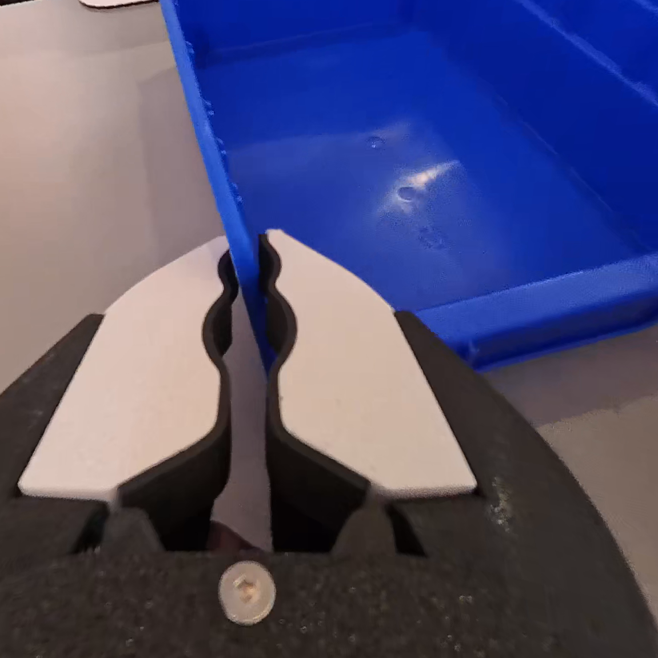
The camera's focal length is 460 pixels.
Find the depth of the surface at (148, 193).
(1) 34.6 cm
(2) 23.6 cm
2

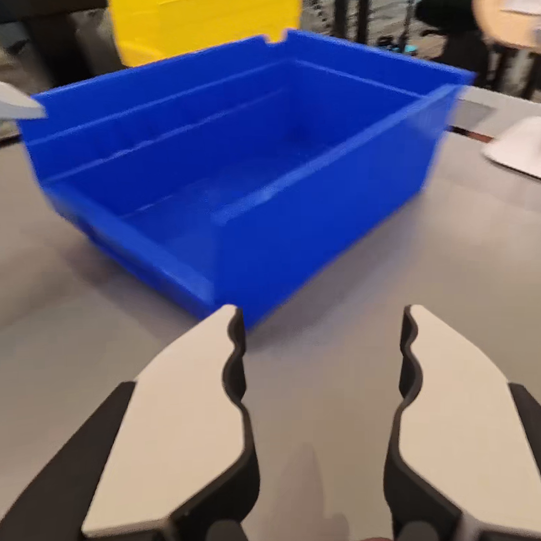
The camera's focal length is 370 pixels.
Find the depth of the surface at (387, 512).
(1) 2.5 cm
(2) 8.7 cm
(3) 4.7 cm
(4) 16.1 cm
4

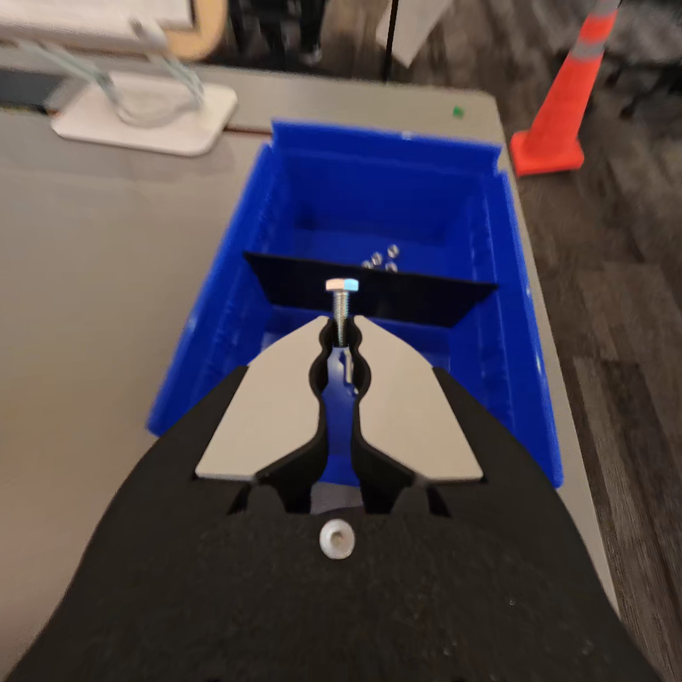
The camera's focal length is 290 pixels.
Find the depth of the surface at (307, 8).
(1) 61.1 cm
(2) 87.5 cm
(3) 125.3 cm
3

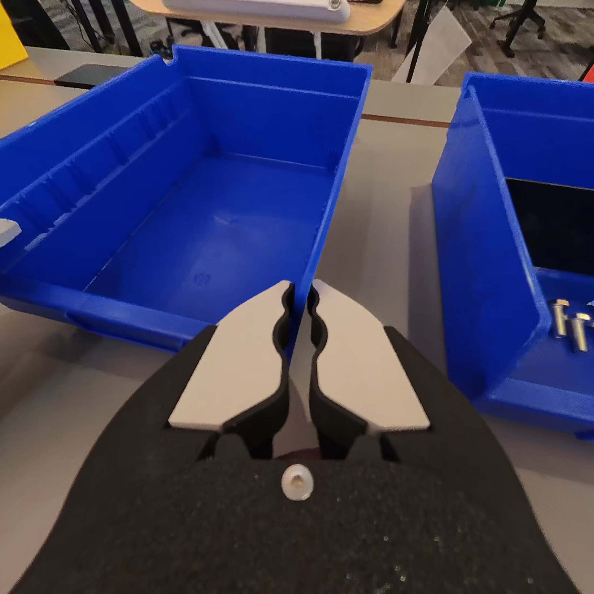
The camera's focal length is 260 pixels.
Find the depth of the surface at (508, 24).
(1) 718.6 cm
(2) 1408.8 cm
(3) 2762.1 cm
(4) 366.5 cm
4

